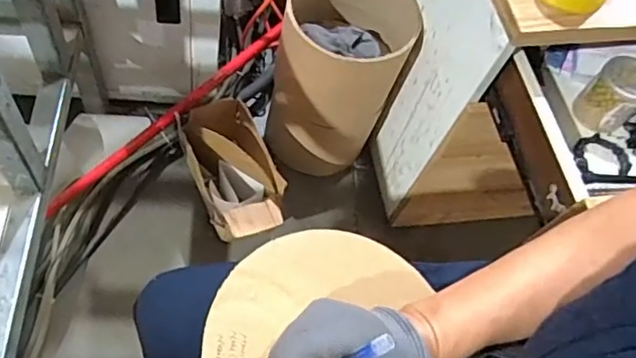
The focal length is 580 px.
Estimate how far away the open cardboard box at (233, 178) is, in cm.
101.6
